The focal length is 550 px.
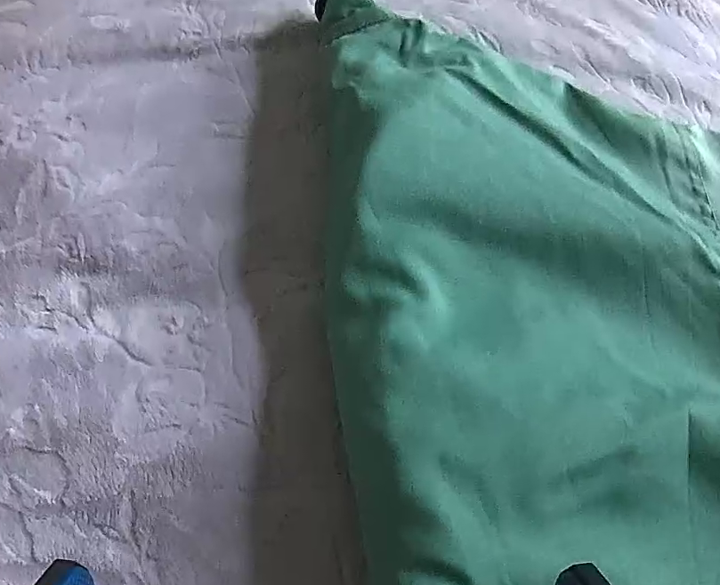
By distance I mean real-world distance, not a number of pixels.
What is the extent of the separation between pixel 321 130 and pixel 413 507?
0.203m

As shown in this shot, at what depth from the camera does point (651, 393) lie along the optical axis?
184 millimetres

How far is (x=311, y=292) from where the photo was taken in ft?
0.802

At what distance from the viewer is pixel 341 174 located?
23.2 centimetres

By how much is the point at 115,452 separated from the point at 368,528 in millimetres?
113

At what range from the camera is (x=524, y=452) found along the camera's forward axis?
171 millimetres

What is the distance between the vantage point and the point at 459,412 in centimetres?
17.7

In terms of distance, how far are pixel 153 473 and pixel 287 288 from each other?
99mm

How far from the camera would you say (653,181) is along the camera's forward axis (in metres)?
0.242

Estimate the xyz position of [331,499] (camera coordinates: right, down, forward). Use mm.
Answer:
(-11, 81, 206)

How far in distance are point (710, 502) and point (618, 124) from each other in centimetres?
18.4

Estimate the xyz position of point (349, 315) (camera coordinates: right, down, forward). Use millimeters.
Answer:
(-4, 8, 204)

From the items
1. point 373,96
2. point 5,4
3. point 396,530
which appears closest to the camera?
point 396,530

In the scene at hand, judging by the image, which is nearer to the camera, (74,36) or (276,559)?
(276,559)

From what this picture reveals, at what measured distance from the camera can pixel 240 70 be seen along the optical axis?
0.304 meters

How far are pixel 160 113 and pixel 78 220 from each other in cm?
7.9

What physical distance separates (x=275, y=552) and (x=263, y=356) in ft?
0.270

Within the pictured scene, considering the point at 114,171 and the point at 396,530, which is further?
the point at 114,171

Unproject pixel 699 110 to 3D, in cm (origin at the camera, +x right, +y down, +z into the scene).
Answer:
(23.8, -14.0, 31.9)

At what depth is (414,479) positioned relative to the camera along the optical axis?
164 mm

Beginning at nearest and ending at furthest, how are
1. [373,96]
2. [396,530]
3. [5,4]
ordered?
1. [396,530]
2. [373,96]
3. [5,4]

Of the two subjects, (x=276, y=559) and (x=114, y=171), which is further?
(x=114, y=171)

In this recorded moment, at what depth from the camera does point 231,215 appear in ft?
0.856
